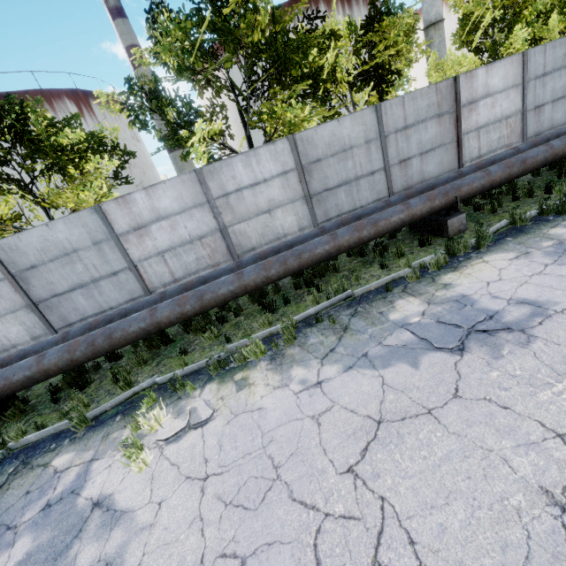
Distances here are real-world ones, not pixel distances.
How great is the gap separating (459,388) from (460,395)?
11 cm

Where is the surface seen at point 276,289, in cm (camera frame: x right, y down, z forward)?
(-18, 18, 780)

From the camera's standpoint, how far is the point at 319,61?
10016 millimetres

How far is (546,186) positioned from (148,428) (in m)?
11.1

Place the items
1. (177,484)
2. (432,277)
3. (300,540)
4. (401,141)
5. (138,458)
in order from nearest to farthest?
(300,540)
(177,484)
(138,458)
(432,277)
(401,141)

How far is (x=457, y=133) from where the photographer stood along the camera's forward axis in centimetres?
973

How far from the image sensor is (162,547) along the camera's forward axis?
3.06m

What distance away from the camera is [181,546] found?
3016 mm

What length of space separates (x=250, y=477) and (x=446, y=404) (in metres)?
2.54

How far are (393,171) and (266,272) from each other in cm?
632

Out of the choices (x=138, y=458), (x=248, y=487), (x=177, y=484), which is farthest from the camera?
(x=138, y=458)

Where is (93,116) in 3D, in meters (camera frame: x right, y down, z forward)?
(-43.44, -38.18, 64.81)

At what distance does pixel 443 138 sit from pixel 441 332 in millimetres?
8261

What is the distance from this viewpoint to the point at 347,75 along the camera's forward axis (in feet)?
33.6

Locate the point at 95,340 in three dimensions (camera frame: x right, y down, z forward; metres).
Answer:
(-3.93, 1.19, 5.92)

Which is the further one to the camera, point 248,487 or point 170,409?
point 170,409

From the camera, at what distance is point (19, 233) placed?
7480 millimetres

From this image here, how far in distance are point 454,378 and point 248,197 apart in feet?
23.4

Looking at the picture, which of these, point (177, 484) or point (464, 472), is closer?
point (464, 472)

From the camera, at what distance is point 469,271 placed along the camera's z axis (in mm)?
5809

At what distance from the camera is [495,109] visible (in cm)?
993

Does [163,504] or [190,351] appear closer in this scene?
[163,504]

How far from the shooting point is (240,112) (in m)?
10.6
